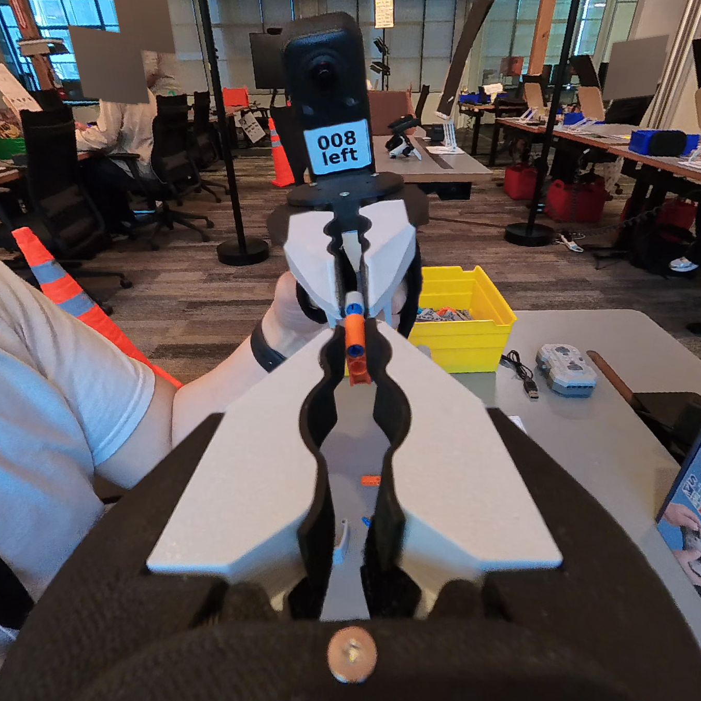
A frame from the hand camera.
Find the depth of the spot at pixel (x=52, y=332). Give it in centimetres. 35
The spot at pixel (x=367, y=361) is how far from the spot at pixel (x=329, y=299)? Give it in centimetres. 4
The spot at pixel (x=661, y=232) closer than 700cm to the lens? Return a boolean. True
How far is the spot at pixel (x=41, y=330) from me, looking through this camera? Give it in centimetres. 34
